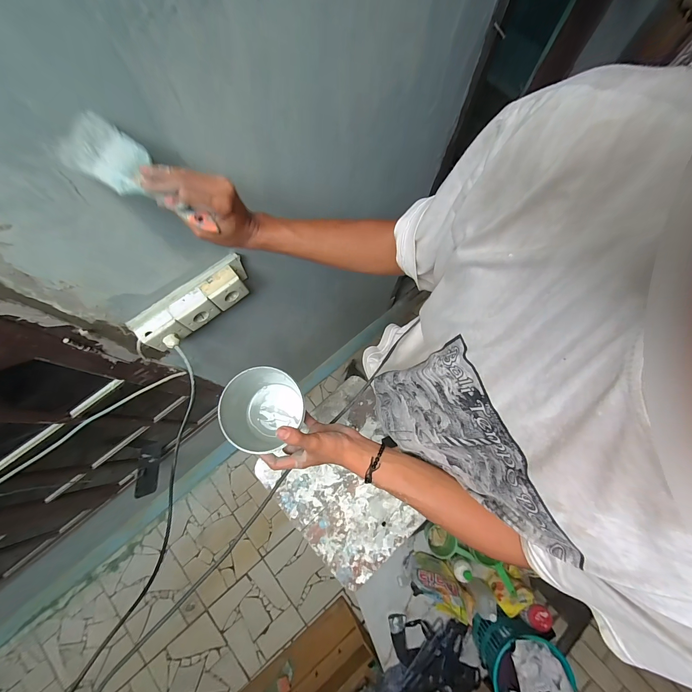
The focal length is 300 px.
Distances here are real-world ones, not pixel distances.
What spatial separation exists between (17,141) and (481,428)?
0.61 meters

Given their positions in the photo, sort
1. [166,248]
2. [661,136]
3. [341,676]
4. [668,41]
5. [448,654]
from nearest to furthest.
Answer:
[661,136], [166,248], [668,41], [448,654], [341,676]

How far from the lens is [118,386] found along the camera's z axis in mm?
874

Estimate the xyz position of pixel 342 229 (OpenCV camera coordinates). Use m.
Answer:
(-0.006, -0.177, 0.458)

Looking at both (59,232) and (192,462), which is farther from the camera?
(192,462)

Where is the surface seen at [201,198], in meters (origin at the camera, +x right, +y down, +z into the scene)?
(-0.183, -0.187, 0.383)

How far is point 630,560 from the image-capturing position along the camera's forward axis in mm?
193

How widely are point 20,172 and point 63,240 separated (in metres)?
0.11

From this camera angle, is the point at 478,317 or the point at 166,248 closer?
the point at 478,317

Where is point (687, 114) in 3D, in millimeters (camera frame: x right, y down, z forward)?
(163, -110, 144)

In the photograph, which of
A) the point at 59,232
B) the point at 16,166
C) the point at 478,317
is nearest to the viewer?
the point at 478,317

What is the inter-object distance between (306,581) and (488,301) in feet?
8.37

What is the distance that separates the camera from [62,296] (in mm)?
551

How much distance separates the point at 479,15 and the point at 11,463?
5.347ft

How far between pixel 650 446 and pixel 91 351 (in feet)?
2.99

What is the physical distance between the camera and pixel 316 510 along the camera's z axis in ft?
2.32

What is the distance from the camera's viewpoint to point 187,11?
370 mm

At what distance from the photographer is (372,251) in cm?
46.0

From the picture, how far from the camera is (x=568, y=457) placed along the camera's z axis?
0.644ft

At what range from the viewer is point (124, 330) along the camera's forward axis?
0.71 metres

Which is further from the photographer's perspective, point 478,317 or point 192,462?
point 192,462

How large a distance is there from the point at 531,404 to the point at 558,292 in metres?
0.08

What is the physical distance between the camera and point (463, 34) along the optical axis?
718 millimetres
